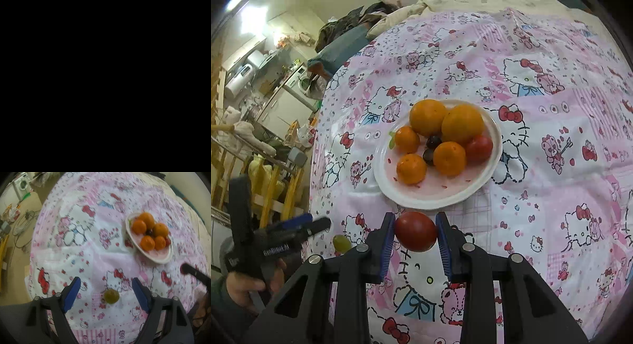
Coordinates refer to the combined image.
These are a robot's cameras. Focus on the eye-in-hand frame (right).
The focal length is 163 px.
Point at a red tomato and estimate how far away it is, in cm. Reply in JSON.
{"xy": [416, 230], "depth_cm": 11.0}
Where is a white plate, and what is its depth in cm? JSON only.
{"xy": [456, 194], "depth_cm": 18.5}
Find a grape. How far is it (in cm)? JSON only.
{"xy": [341, 243], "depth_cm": 22.4}
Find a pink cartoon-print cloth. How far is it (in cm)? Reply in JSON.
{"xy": [554, 164], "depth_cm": 15.1}
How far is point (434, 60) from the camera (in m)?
0.350
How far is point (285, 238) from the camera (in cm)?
12.3
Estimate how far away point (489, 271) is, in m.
0.057
